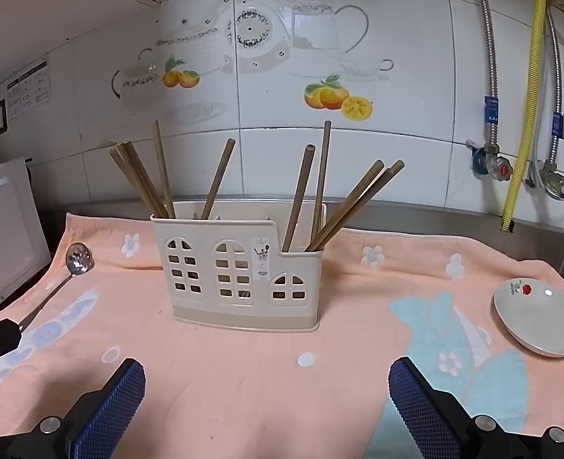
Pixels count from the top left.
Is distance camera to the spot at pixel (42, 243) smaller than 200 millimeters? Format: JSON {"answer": false}
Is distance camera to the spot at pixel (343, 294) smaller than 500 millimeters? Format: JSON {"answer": true}
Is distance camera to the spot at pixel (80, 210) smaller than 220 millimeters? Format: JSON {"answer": false}
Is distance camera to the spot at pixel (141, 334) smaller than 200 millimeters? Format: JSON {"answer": false}
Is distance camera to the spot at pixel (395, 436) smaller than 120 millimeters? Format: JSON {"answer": false}
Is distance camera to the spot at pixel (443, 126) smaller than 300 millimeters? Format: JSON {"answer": false}
